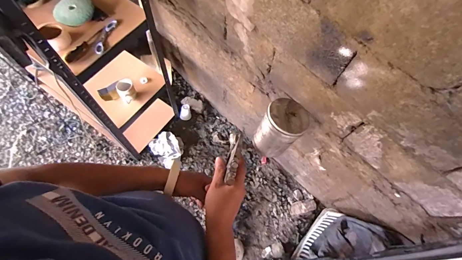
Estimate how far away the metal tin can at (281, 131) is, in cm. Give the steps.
Opposite edges: (256, 149), (301, 105)
Actual size: about 12.2 cm
Apparent size = sqrt((301 - 256)^2 + (149 - 105)^2) = 63 px
Focal length: about 250 px
Distance from the camera = focal length * actual size / apparent size = 250 * 12.2 / 63 = 48.4 cm
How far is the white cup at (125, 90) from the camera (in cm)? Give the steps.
Opposite edges: (118, 80), (129, 103)
Actual size: about 12.6 cm
Apparent size = sqrt((129 - 118)^2 + (103 - 80)^2) = 25 px
Distance from the camera = focal length * actual size / apparent size = 250 * 12.6 / 25 = 126.0 cm
